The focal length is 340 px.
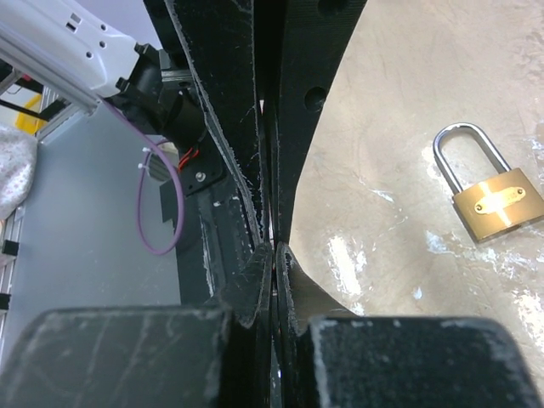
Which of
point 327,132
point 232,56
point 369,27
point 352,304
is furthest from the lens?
point 369,27

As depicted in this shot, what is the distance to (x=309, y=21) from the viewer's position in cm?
8.9

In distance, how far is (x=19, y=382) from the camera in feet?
0.097

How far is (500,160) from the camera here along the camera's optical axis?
29.5cm

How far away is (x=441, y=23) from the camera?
0.378 meters

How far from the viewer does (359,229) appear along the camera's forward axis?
1.116 feet

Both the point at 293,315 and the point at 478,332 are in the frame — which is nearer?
the point at 478,332

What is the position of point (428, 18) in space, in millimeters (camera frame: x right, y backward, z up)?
(177, -389, 225)

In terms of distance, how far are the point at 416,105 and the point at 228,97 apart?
1.022 feet

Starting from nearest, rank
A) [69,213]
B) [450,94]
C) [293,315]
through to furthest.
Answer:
[293,315] < [450,94] < [69,213]

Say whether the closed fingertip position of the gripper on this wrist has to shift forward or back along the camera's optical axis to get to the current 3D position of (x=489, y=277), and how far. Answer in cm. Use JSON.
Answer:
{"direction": "forward", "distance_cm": 12.2}

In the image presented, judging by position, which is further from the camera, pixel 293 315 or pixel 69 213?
pixel 69 213

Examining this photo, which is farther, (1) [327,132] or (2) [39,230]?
(2) [39,230]

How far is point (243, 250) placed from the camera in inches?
15.64

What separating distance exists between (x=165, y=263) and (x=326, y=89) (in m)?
0.394

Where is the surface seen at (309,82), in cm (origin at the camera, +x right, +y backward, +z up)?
(1.0, -10.5, 4.0)

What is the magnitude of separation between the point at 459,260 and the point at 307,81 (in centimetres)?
24.9

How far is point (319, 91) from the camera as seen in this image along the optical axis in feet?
0.362

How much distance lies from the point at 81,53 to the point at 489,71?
0.412m

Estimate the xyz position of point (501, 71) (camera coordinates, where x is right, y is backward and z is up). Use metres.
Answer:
(0.219, -0.326, 0.136)

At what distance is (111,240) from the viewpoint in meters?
0.524

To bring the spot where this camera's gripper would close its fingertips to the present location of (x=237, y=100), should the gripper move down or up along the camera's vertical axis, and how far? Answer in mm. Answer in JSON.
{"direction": "up", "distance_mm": 52}

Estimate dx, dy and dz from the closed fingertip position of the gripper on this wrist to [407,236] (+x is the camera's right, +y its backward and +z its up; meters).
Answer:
(0.123, -0.165, -0.008)

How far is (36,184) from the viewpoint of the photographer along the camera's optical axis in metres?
0.725

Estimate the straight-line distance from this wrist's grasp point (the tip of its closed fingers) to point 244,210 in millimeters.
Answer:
275

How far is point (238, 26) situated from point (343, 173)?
0.976 feet

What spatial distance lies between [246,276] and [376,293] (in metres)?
0.240
